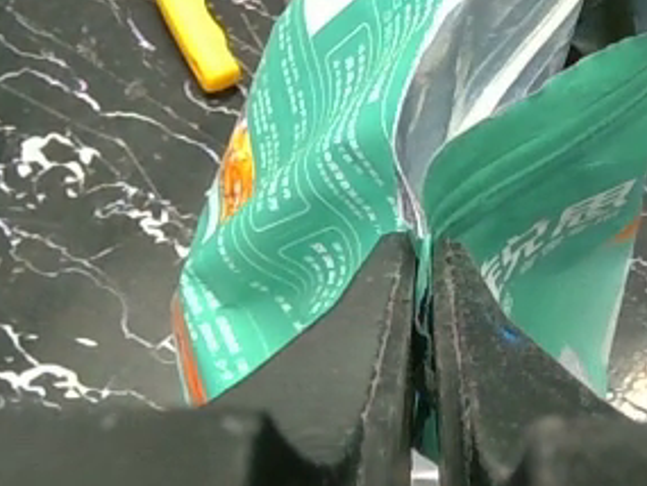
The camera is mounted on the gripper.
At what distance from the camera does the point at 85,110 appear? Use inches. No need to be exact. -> 21 inches.
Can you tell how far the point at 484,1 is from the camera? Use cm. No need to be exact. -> 15 centimetres.
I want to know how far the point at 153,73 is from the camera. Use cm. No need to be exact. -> 54 centimetres.
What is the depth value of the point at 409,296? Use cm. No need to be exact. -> 12 centimetres.
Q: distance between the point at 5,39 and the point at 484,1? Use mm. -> 460 millimetres.
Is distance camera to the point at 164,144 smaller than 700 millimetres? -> Yes.
